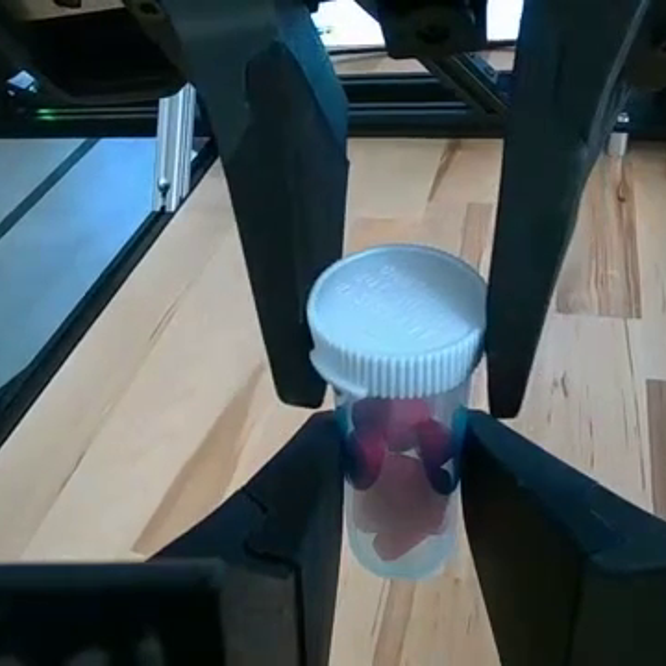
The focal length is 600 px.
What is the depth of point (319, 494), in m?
0.074
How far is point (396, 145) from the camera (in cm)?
46.5
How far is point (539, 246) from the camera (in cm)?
7.9
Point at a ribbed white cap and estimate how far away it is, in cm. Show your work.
Pixel: (396, 302)
Edge pixels: (309, 320), (483, 320)
Size in the image = 483 − 309 = 174 px
True size ≈ 2.4 cm
Depth = focal length × true size / size in the image = 600 × 2.4 / 174 = 8.3 cm
